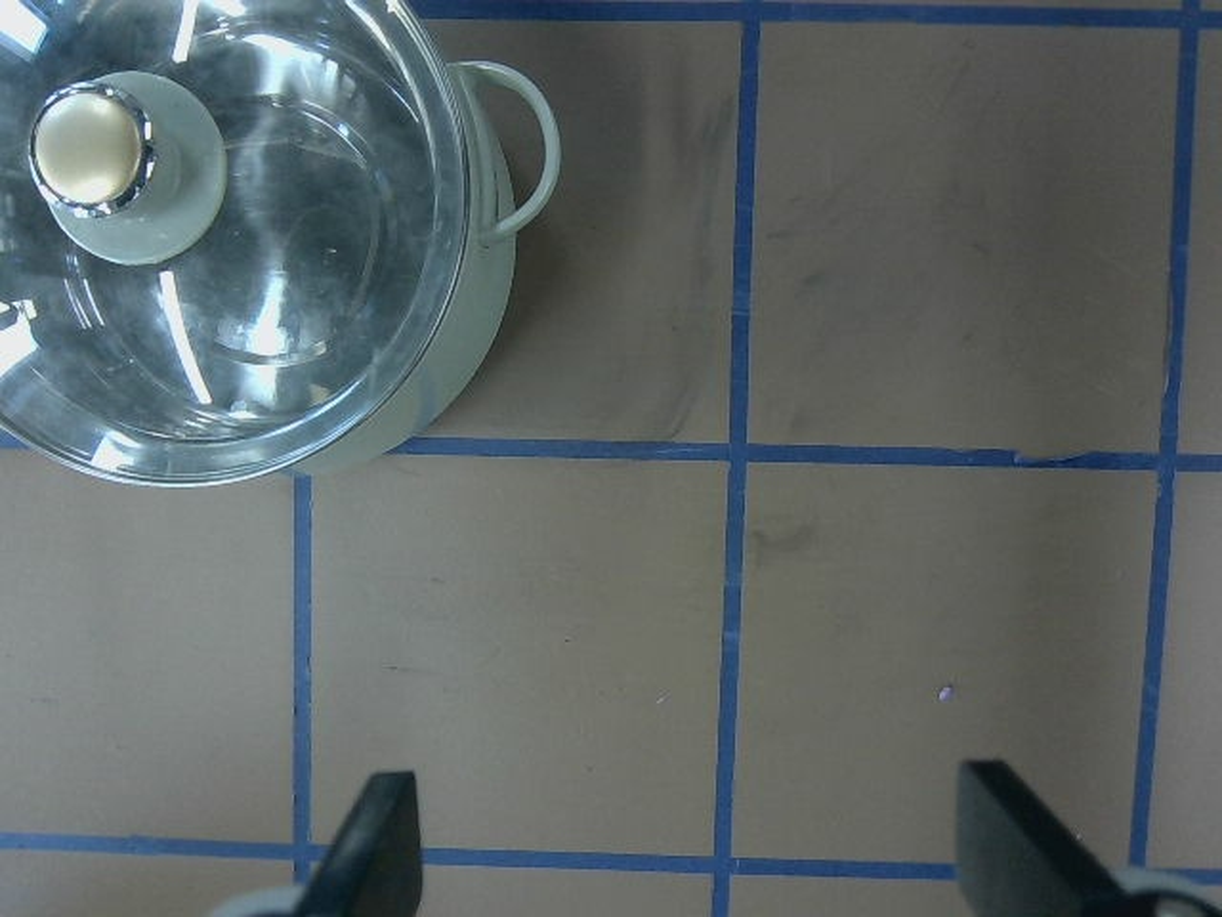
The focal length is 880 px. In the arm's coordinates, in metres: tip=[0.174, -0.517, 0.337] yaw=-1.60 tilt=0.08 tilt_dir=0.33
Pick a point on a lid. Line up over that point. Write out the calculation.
Lid: at (149, 335)
Where the gripper would land: (656, 552)
Error right in the image ≈ -0.222 m
Error up in the image ≈ 0.111 m
Image right, in the arm's axes = (cos(yaw), sin(yaw)) = (cos(-1.60), sin(-1.60)) = (-0.029, -1.000)
Image up, in the arm's axes = (-sin(yaw), cos(yaw)) = (1.000, -0.029)
Move = error right · image right + error up · image up = -0.222 · (-0.029, -1.000) + 0.111 · (1.000, -0.029) = (0.117, 0.219) m
New position = tip + move = (0.174, -0.517) + (0.117, 0.219) = (0.291, -0.298) m
Length of the move = √(0.117² + 0.219²) = 0.248 m
Lined up to begin with (within 0.02 m)? 0.248 ≥ 0.02, so no
